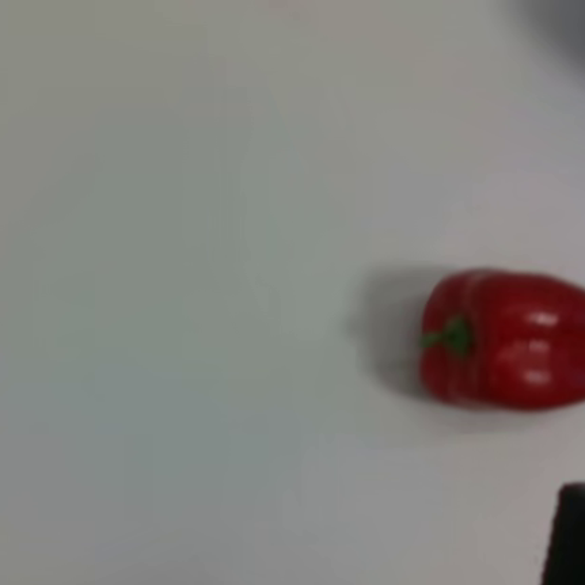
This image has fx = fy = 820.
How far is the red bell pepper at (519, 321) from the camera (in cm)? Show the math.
Physical span ≈ 6.4 cm
Endpoints: (514, 409), (523, 273)
Apparent span = √((523 − 514)² + (409 − 273)²) = 136 px
Depth = focal length × physical span / apparent span = 820 × 6.4 / 136 = 38.6 cm
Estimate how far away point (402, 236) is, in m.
0.460
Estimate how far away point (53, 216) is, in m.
0.469
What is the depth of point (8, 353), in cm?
46.0
